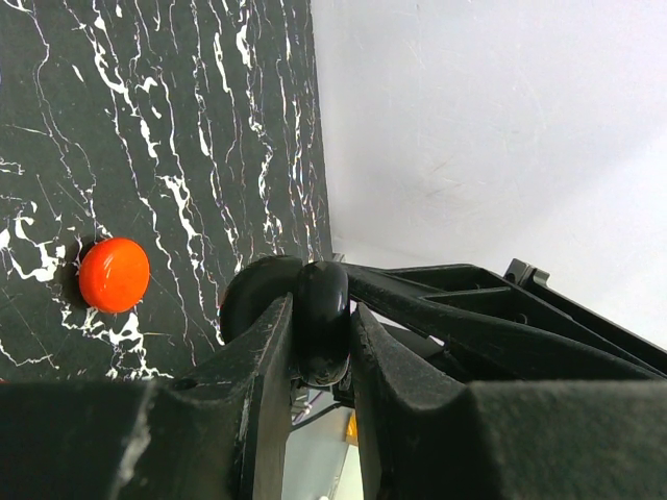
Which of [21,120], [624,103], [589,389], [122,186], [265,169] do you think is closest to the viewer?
[589,389]

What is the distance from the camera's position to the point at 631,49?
0.550 metres

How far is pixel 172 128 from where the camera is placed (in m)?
0.329

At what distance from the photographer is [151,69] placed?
302 mm

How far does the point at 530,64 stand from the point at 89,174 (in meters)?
0.608

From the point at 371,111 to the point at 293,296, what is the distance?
61.0 centimetres

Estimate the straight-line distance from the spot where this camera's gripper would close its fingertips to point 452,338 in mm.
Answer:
50

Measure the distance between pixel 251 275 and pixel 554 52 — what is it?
0.624m

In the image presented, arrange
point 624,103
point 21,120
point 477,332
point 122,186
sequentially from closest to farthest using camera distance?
point 477,332
point 21,120
point 122,186
point 624,103

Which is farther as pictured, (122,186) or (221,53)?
(221,53)

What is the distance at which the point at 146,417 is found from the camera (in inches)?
1.46

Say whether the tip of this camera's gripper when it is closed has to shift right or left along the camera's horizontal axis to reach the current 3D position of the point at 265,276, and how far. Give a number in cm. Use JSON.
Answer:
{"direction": "left", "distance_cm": 2.2}

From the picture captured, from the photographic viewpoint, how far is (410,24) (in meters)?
0.615

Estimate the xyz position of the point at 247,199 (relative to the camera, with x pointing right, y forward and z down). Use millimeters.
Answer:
(-88, 460, -60)

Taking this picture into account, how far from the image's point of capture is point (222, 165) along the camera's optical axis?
1.326ft

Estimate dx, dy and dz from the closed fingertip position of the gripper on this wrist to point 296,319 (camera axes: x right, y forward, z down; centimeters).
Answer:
(-0.8, -1.2, 0.3)

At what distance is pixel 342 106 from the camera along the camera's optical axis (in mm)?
699

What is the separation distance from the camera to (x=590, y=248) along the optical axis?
2.271 ft

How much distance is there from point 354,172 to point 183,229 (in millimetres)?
452

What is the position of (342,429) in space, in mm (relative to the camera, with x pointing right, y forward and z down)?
(41, 1021, 444)

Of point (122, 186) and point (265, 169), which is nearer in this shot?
point (122, 186)

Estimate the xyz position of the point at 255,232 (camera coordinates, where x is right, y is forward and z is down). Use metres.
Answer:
(-0.084, 0.487, -0.024)

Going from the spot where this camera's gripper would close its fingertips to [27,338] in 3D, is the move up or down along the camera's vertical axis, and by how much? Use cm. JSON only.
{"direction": "down", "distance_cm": 2.9}

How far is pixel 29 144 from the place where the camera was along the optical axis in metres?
0.218

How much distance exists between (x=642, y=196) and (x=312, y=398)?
63.5 centimetres

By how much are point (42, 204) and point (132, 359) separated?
0.133 m

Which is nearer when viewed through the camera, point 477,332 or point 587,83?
point 477,332
